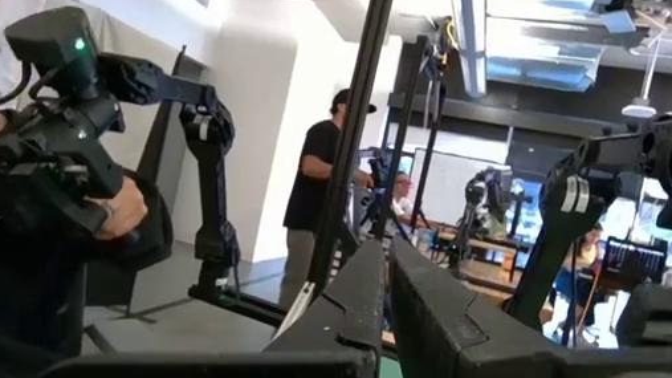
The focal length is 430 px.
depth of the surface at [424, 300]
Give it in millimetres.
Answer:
73mm
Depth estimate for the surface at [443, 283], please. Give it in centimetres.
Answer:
8.0cm
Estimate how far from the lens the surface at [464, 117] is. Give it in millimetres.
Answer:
4514mm
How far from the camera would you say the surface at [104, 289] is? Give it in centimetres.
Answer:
292.5cm
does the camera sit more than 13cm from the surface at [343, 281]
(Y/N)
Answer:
N
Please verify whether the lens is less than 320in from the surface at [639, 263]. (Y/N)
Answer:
Y
